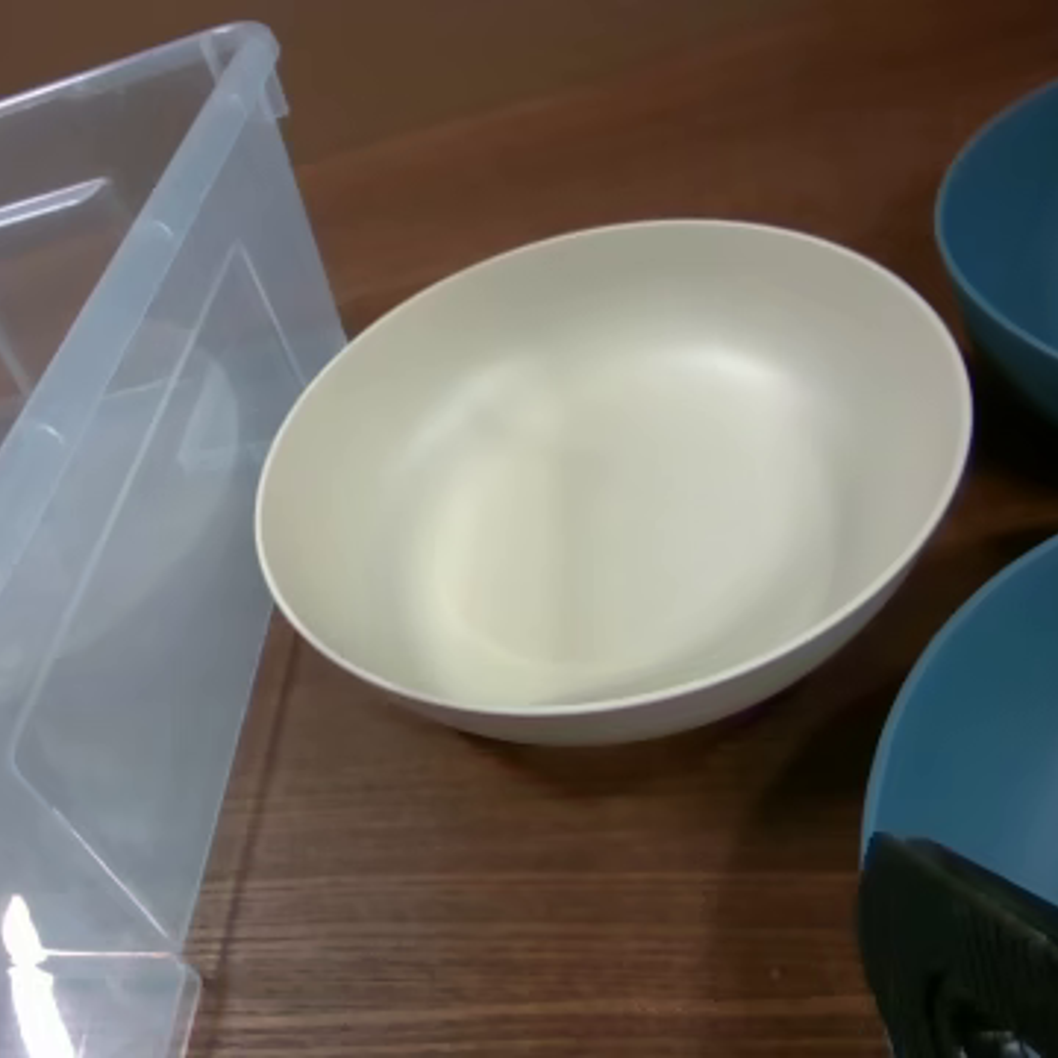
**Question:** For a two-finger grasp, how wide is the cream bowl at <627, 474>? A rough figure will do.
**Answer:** About 0.19 meters.

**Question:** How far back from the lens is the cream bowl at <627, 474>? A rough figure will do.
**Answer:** The depth is 0.32 meters.

